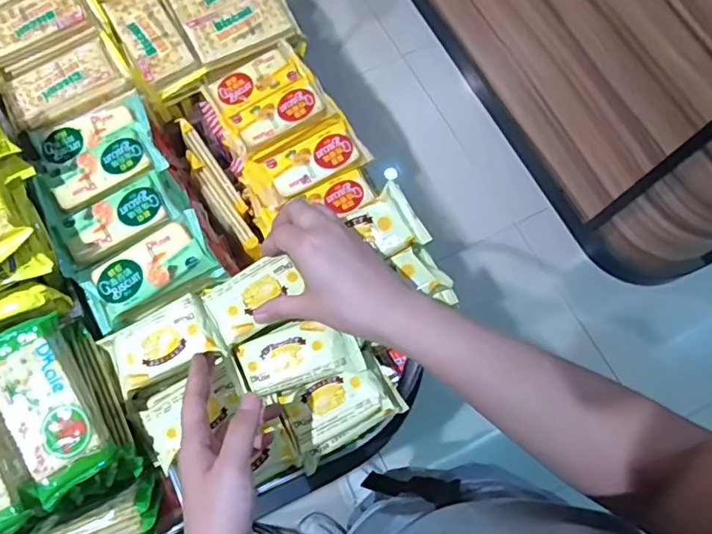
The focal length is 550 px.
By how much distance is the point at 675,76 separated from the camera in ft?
3.709

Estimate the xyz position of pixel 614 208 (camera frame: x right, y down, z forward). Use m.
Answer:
(0.616, -0.138, 1.447)

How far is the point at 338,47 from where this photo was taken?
1775 millimetres

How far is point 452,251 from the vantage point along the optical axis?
1.596 m

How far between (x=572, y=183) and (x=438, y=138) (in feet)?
1.238

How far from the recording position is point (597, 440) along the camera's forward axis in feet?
1.194

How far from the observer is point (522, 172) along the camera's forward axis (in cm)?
168.2

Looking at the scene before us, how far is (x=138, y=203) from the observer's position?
0.459m

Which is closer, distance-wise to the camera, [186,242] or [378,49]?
[186,242]

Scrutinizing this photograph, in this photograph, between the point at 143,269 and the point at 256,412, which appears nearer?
the point at 256,412

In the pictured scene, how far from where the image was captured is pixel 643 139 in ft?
4.141

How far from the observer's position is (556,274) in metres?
1.553

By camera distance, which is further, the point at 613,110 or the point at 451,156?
the point at 451,156

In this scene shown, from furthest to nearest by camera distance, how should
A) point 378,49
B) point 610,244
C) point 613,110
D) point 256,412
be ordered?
1. point 378,49
2. point 610,244
3. point 613,110
4. point 256,412

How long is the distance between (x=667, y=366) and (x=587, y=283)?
0.302m

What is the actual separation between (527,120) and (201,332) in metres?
1.384

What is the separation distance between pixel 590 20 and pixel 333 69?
0.784 m

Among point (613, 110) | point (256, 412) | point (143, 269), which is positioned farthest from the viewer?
point (613, 110)

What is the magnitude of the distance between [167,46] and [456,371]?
1.411 ft

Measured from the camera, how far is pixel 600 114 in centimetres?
135.0

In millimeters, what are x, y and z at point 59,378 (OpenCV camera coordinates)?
(-220, 82, 382)

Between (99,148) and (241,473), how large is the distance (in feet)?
1.041

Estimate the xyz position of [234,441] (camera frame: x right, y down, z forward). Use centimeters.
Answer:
(-7.9, 11.3, 34.4)
